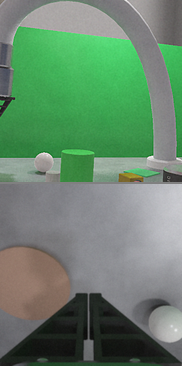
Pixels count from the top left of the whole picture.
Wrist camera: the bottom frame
How far past the fingertips, in the pointing direction, is the coaster?
(1) 0.13 m
(2) 0.06 m
(3) 0.09 m
(4) 0.21 m
(3)
How much does the wrist need to advance for the fingertips to be even with the ball?
(1) 0.11 m
(2) 0.02 m
(3) 0.23 m
(4) 0.05 m
(4)
in gripper frame, up/down to the ball?
(1) down by 0.07 m
(2) up by 0.07 m
(1)
Relative to the gripper, is the coaster on the left?
(1) Yes
(2) No
(1)
Operator check: the ball left or right of TCP?
(1) right
(2) left
(1)
